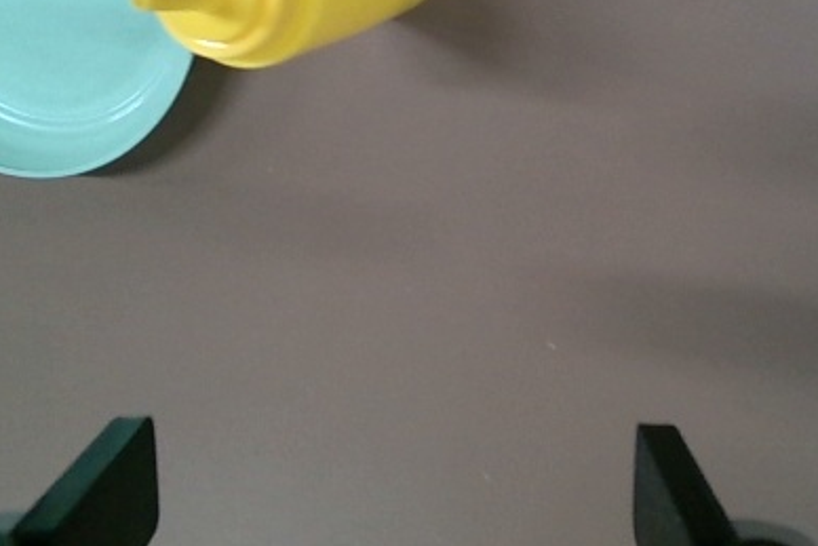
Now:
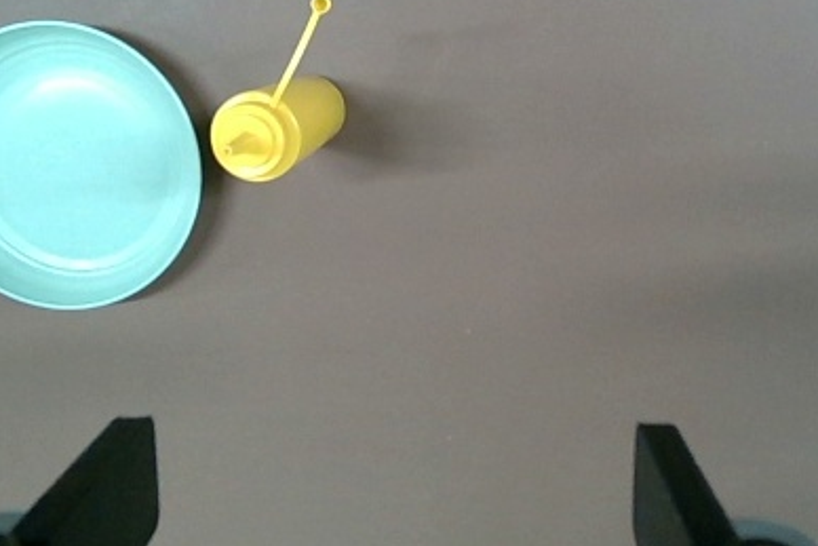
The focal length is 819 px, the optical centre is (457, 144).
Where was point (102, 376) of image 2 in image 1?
[43, 264]
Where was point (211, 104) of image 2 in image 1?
out of view
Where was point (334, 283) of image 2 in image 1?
[371, 226]
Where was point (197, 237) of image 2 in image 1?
[187, 110]
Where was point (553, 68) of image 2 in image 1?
out of view
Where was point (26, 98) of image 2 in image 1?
out of view
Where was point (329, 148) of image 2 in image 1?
[405, 24]
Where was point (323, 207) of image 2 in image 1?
[377, 112]
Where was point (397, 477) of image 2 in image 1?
[404, 503]
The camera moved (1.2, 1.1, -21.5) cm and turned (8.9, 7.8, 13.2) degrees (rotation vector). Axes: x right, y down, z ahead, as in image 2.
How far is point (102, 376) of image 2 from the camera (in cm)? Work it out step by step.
In image 1: (43, 264)
Lens distortion: small
With the camera's turn undone = (43, 264) rotated by (-8.9, -7.8, -13.2) degrees = (-71, 533)
Shift in x = -71 - 102 = -173 px
Pixels from centre = -71 - 457 = -528 px
Depth = (focal length · move right - pixels from centre · move ahead) / shift = (819 · 1.2 - (-528) · (-21.5)) / (-173) = (982.8 - 11352) / (-173) = -10369.2 / (-173) = 59.9 cm
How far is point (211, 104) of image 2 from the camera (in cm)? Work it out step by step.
In image 1: out of view, so can't triangulate
Depth by eye ≈ 56.3 cm
